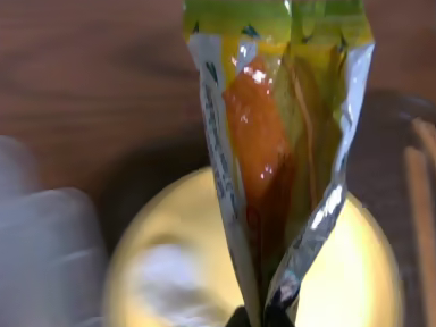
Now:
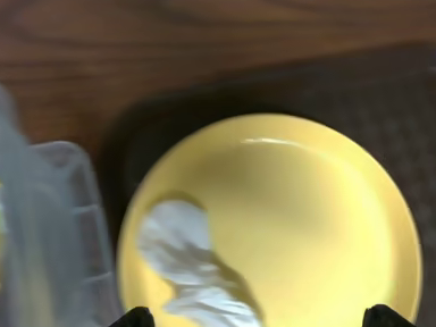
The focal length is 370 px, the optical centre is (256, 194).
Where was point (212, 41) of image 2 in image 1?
[196, 92]
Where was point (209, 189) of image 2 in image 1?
[195, 231]
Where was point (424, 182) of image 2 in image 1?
[393, 218]
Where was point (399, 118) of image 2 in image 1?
[368, 160]
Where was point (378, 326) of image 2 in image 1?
on the gripper
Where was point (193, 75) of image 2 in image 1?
[178, 124]
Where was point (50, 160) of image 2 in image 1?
[42, 208]
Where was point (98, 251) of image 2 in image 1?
[89, 295]
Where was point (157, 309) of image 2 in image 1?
out of view
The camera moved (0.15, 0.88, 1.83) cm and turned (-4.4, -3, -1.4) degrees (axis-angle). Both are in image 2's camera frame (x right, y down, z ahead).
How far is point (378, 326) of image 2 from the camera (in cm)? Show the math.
Same point in image 1: it moves with the camera, so can't triangulate
Depth by eye ~ 8.0 cm
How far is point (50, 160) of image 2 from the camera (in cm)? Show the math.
Same point in image 1: (42, 208)
Lens distortion: small
Corrected for the turn = (42, 208) rotated by (4.4, 3, 1.4) degrees = (67, 175)
Disparity in x = 67 - 50 = 17 px
Pixels from centre = 67 - 256 = -189 px
Depth = (focal length * move right - pixels from centre * move ahead) / disparity = (370 * 0.15 - (-189) * 1.83) / 17 = (55.5 - (-345.87)) / 17 = 401.37 / 17 = 23.6 cm
